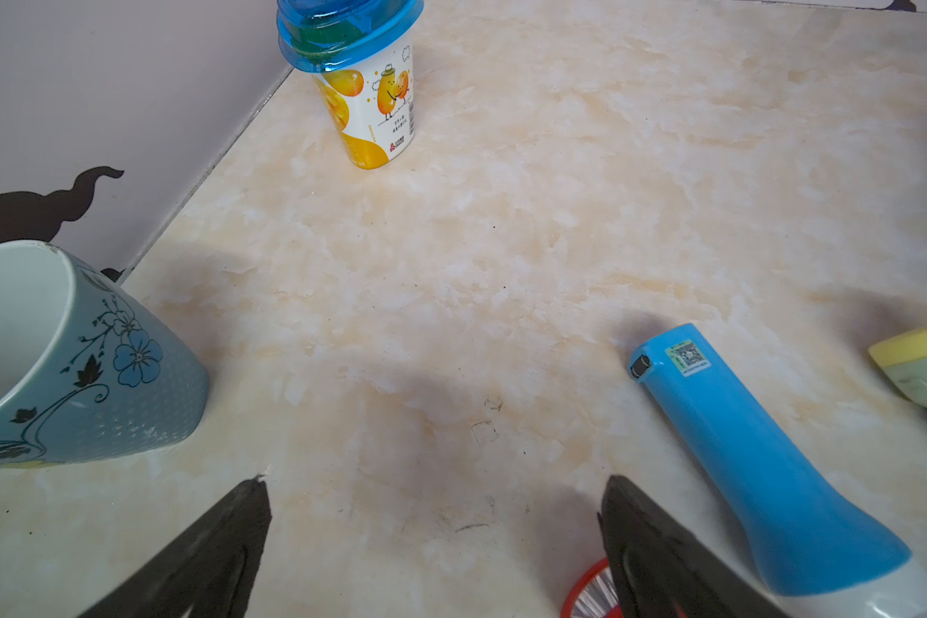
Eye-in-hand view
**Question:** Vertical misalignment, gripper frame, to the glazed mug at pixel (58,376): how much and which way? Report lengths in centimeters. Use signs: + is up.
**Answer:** 0.8

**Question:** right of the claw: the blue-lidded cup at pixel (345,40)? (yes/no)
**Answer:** no

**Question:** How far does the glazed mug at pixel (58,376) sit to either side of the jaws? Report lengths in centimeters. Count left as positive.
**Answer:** 13.4

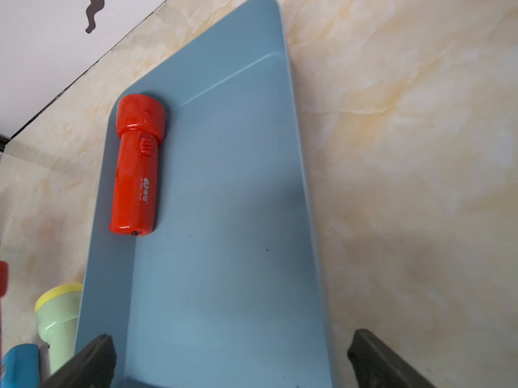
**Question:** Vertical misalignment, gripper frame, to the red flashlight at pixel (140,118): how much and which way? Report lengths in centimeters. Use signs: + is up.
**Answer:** 5.7

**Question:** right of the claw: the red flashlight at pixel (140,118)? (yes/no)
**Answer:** no

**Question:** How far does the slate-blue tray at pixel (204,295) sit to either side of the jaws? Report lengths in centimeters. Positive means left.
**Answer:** 2.3

